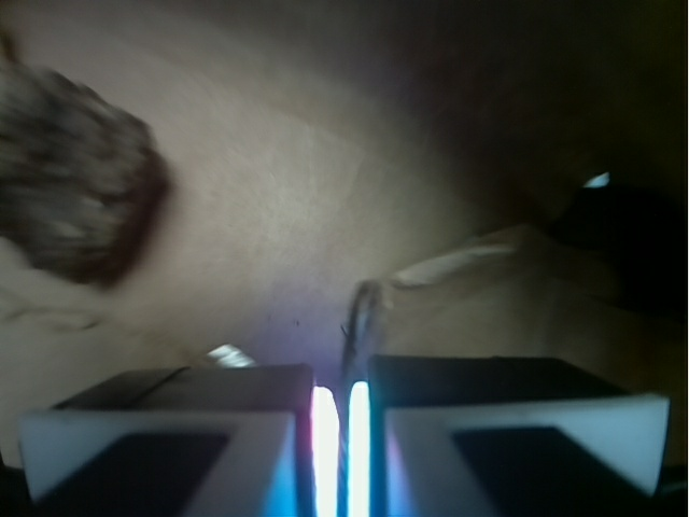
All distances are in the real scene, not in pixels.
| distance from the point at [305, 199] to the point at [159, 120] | 0.037 m. |
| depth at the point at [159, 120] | 0.077 m. |
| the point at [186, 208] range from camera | 0.079 m. |
